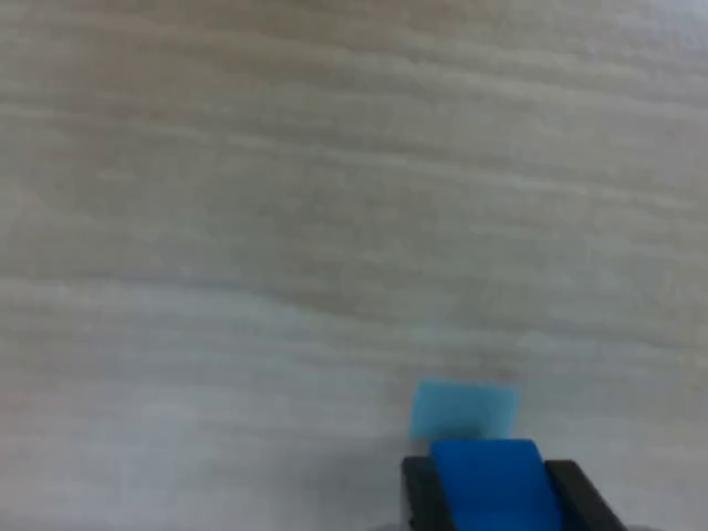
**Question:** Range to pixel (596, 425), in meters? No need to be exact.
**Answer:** roughly 0.18 meters

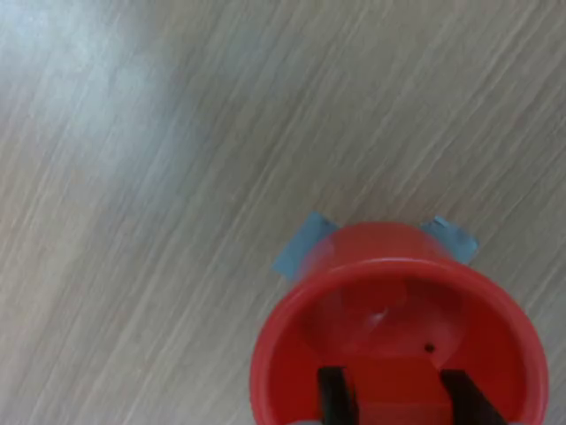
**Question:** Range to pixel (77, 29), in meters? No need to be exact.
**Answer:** roughly 0.23 meters

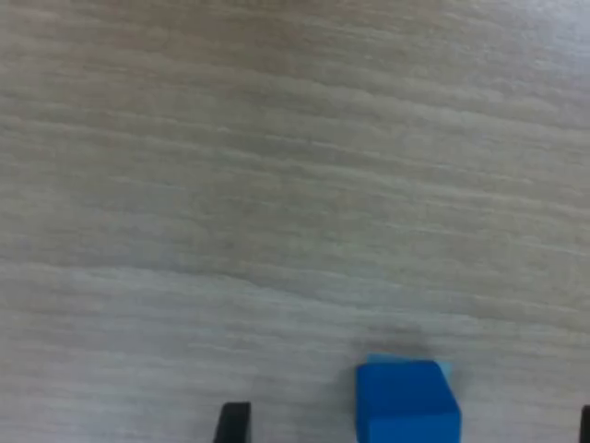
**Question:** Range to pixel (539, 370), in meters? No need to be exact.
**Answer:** roughly 0.18 meters

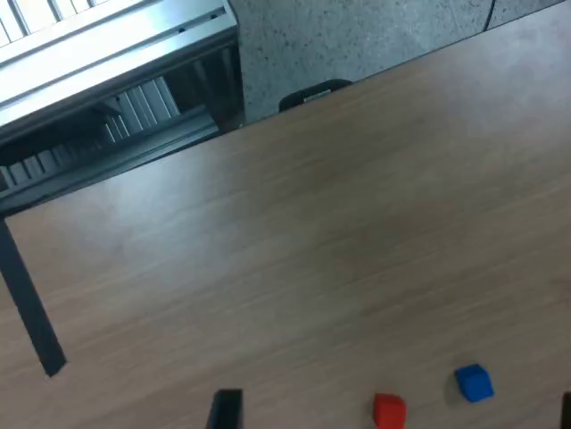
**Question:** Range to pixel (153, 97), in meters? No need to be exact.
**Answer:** roughly 1.08 meters

